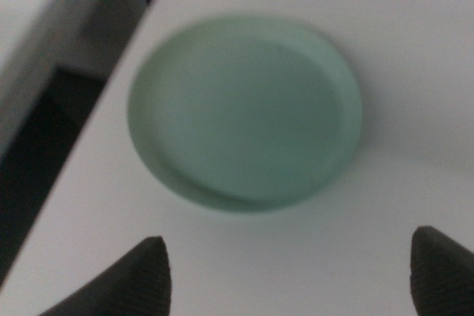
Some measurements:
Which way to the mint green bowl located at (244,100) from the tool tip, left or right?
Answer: left
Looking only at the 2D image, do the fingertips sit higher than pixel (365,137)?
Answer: No
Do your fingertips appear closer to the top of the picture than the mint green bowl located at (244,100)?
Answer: No
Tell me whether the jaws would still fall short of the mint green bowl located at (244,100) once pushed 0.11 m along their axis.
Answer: Yes
